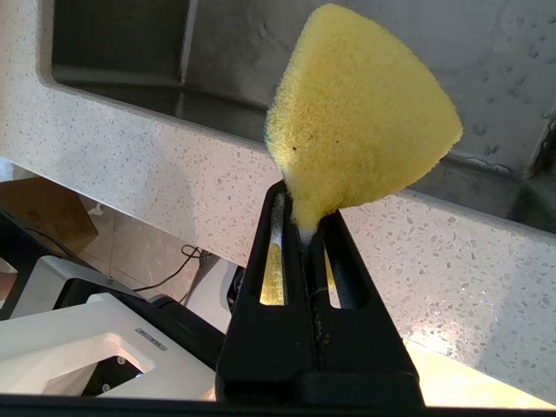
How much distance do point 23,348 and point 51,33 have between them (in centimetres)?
31.3

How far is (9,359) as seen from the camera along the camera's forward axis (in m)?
0.27

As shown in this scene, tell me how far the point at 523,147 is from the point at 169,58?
46.5cm

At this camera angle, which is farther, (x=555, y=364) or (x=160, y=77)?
(x=160, y=77)

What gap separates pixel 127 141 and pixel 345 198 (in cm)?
28.0

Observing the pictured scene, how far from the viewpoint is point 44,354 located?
29.5 cm

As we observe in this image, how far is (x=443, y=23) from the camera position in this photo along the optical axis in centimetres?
41.8

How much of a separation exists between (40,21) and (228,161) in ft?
0.86

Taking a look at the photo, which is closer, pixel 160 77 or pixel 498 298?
pixel 498 298

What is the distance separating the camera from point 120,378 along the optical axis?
1.388 feet

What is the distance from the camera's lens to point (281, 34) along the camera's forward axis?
48.4cm

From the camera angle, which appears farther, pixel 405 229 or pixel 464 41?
pixel 464 41

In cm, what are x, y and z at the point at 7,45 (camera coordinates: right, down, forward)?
(-29.0, -17.4, 38.5)

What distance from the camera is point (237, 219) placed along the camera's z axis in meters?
0.31

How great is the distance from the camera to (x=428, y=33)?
1.394 ft

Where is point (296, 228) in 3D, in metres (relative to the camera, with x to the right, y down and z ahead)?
(0.006, 0.006, 0.119)

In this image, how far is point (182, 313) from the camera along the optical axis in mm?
524
